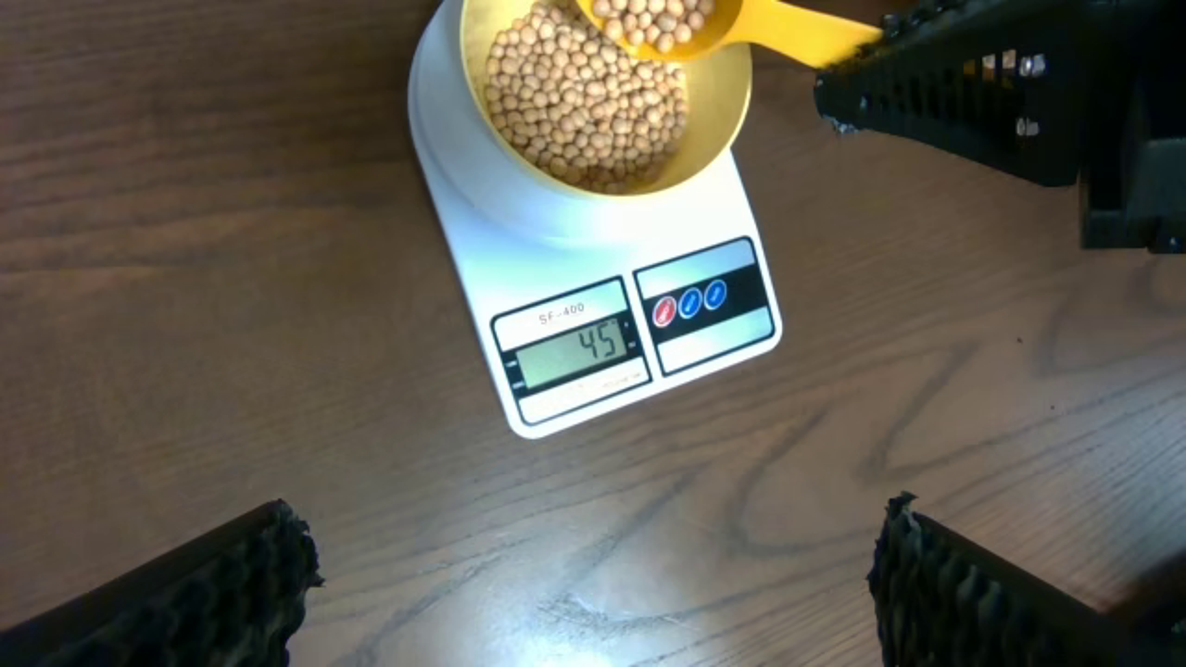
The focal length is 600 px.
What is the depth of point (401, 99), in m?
0.30
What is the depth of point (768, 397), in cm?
33.1
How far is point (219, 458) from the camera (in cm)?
26.8
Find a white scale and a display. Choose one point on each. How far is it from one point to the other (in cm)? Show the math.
White scale: pixel (619, 308), depth ≈ 29.4 cm
Display: pixel (582, 349), depth ≈ 29.1 cm
Offset in the image plane ≈ 2.7 cm
Depth offset = 29.4 - 29.1 = 0.3 cm
Total distance = √(offset in the image plane² + depth offset²) = √(2.7² + 0.3²) = 2.7 cm
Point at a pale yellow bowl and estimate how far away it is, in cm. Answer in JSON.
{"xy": [718, 73], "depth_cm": 26.5}
